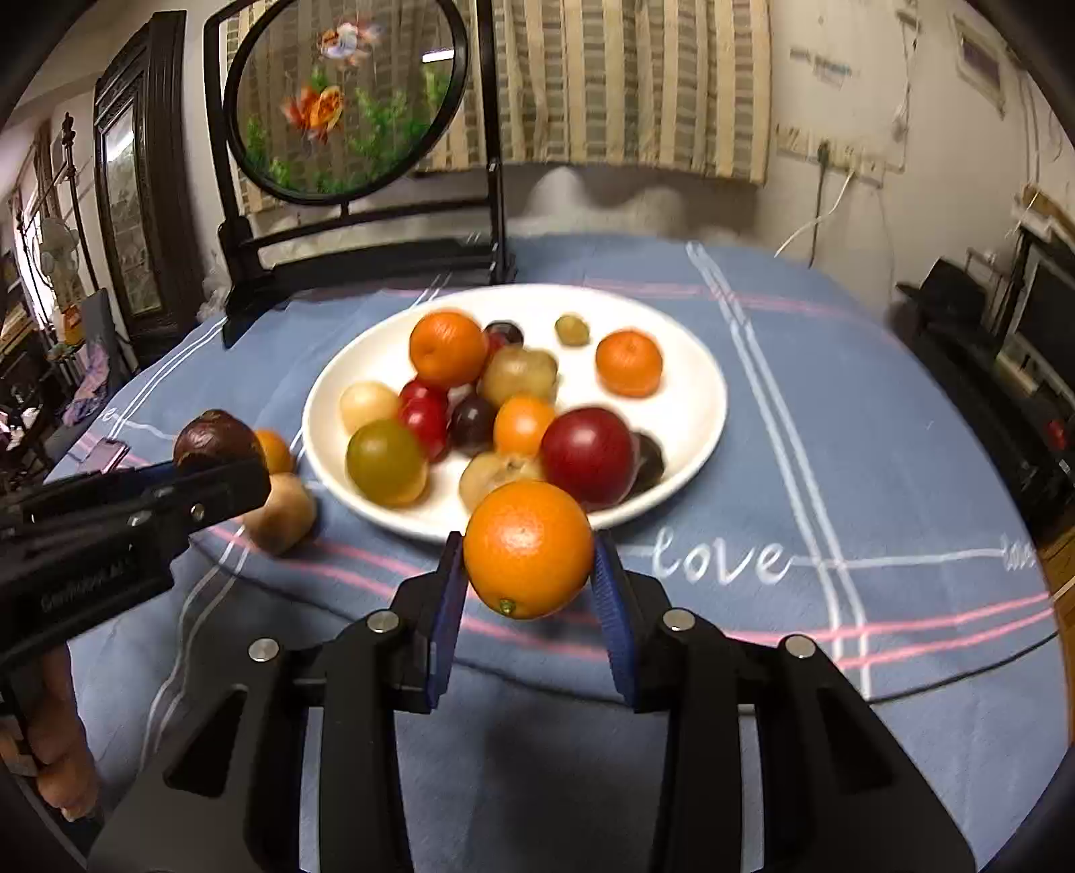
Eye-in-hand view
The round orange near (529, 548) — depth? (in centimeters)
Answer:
9.9 cm
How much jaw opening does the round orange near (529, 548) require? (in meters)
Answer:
0.034 m
